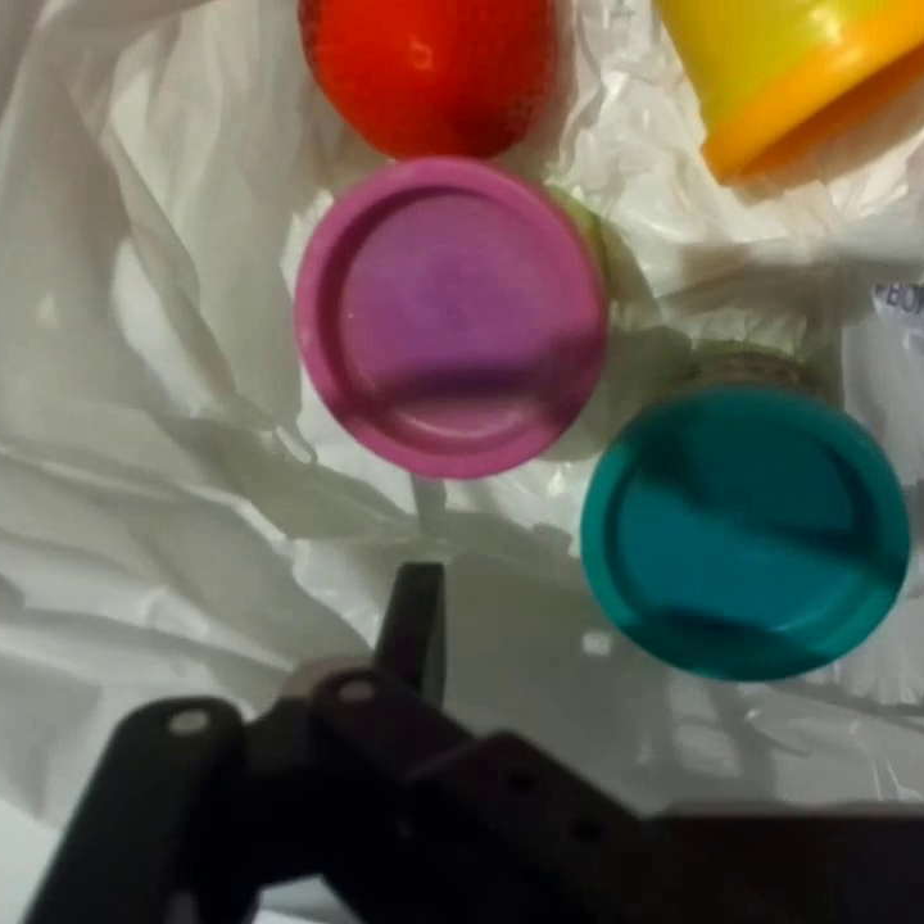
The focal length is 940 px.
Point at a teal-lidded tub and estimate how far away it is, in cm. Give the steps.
Position in the image: (747, 531)
Edges: (580, 533), (910, 533)
Apparent size = 910 - 580 = 330 px
True size ≈ 5.0 cm
Distance from the camera = focal length * true size / apparent size = 940 * 5.0 / 330 = 14.2 cm
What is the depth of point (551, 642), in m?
0.176
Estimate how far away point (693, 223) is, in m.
0.173
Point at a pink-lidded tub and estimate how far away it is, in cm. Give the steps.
Position in the image: (453, 313)
Edges: (308, 243), (591, 393)
Apparent size = sqrt((591 - 308)^2 + (393 - 243)^2) = 320 px
True size ≈ 5.0 cm
Distance from the camera = focal length * true size / apparent size = 940 * 5.0 / 320 = 14.7 cm
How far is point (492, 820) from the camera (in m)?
0.086
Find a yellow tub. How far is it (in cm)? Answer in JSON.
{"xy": [801, 66], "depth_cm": 13.1}
